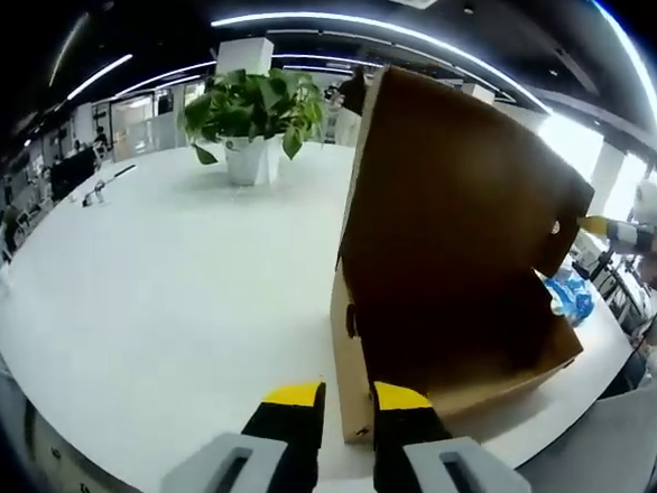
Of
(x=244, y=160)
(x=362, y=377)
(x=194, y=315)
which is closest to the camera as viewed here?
(x=362, y=377)

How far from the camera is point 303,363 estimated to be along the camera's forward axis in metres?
0.218

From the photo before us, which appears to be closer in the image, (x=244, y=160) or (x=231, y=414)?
(x=231, y=414)

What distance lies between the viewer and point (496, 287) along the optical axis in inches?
10.11

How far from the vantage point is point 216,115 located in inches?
15.02

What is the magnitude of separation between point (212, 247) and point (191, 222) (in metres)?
0.109

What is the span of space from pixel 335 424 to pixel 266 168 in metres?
0.542

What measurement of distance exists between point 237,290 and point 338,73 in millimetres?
6945

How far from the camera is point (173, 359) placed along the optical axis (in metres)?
0.195

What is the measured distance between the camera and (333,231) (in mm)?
422

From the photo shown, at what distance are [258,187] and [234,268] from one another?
0.963 ft

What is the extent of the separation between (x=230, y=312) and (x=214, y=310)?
0.021m

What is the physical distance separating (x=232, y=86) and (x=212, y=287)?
15.23 inches

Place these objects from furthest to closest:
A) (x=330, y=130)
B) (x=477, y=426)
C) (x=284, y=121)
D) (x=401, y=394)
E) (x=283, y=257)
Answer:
(x=330, y=130), (x=284, y=121), (x=283, y=257), (x=477, y=426), (x=401, y=394)

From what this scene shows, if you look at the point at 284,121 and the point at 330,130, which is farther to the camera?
the point at 330,130

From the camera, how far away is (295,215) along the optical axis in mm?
452

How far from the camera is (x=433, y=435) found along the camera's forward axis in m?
0.053

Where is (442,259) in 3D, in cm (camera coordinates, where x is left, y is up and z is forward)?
(-11.2, -1.1, 21.5)

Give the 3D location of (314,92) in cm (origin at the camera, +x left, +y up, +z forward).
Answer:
(4.5, 40.3, 52.0)

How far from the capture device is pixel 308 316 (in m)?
0.268

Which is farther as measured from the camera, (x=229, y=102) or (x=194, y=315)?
(x=229, y=102)

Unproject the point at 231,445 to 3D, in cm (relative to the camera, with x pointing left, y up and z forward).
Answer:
(3.2, -5.9, 4.8)

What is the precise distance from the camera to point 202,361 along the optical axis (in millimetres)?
201
